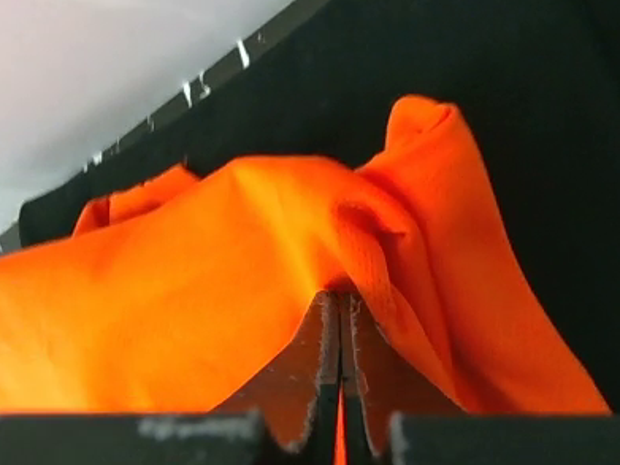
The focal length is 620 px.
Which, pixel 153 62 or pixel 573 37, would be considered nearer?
pixel 573 37

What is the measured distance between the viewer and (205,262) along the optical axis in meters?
0.17

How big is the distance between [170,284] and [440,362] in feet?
0.28

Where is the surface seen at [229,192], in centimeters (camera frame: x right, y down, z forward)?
(-2.2, -1.1, 17.1)

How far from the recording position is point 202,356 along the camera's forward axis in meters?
0.18

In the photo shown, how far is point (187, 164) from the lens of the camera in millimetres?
239

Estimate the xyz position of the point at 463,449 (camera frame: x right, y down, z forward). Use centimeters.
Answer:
(0.8, 1.2, 3.3)

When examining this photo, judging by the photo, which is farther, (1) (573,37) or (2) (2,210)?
(2) (2,210)

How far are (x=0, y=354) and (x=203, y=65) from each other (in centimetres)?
13.1

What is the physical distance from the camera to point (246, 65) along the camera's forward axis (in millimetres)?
245

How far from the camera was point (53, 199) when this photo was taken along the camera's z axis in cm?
28.2

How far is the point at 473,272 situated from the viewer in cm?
13.8

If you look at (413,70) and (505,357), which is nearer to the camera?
(505,357)

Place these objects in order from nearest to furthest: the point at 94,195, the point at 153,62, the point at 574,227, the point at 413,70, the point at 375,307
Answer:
the point at 375,307, the point at 574,227, the point at 413,70, the point at 153,62, the point at 94,195

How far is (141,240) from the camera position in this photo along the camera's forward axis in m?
0.19

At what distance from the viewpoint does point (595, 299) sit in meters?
0.15

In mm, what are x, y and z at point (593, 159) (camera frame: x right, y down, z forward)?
(70, -18, 149)

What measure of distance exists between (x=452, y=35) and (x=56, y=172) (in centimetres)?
21.2

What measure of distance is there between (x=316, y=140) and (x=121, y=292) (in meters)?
0.08

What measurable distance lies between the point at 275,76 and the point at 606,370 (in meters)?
0.14

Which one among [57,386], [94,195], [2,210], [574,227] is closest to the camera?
[574,227]

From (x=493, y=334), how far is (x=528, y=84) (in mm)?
67

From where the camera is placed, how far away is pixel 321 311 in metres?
0.13
